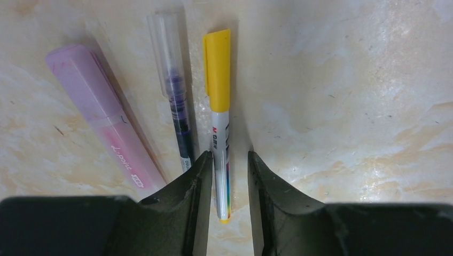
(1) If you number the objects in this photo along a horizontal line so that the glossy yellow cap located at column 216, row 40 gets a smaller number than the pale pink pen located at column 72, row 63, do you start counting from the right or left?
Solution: right
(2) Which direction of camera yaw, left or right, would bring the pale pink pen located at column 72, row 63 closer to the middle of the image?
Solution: left
